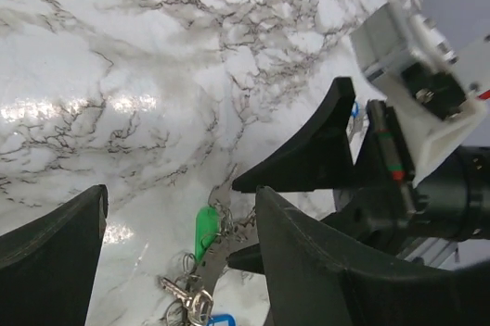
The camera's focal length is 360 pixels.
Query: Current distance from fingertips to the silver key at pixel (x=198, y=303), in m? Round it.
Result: 0.16
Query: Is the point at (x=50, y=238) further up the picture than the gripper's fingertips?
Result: no
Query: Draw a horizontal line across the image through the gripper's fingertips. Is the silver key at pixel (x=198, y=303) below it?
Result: yes
